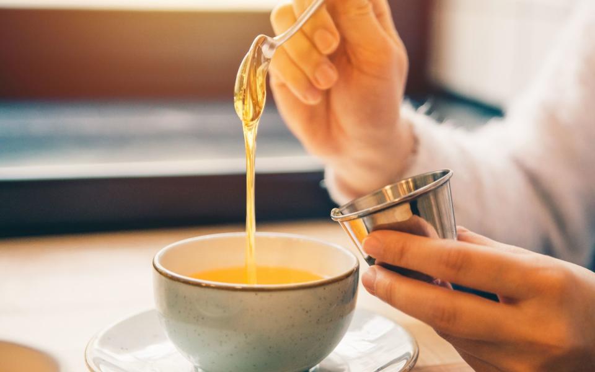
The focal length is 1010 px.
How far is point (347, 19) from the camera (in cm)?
68.5
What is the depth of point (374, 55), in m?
0.706
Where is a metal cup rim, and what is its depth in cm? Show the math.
Pixel: (392, 203)
Edge pixels: (333, 219), (453, 173)
Size in the image = sqrt((453 - 333)**2 + (219 - 173)**2) = 129 px
Physical size ~ 6.1 cm
Distance from the camera = focal length * physical size / size in the image = 1010 * 6.1 / 129 = 47.8 cm
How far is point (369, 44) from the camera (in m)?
0.700
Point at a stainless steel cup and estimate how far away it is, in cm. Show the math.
Pixel: (403, 212)
Edge pixels: (342, 226), (451, 200)
Size in the image = sqrt((451 - 342)**2 + (226 - 200)**2) = 112 px
Physical size ~ 5.4 cm
Distance from the camera = focal length * physical size / size in the image = 1010 * 5.4 / 112 = 48.7 cm
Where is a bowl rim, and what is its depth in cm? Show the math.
Pixel: (253, 287)
Edge pixels: (154, 265), (359, 267)
Size in the image = sqrt((359 - 154)**2 + (267 - 265)**2) = 205 px
Physical size ~ 9.9 cm
Distance from the camera = focal length * physical size / size in the image = 1010 * 9.9 / 205 = 48.8 cm
